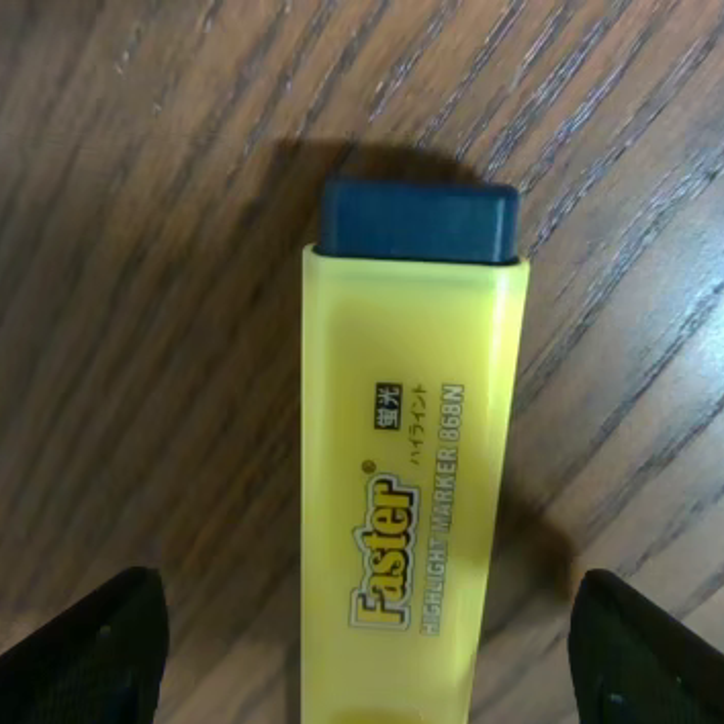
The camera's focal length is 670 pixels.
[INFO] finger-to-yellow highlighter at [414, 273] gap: 5.1 cm
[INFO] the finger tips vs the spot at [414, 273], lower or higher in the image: lower
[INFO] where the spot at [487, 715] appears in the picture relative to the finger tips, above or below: below
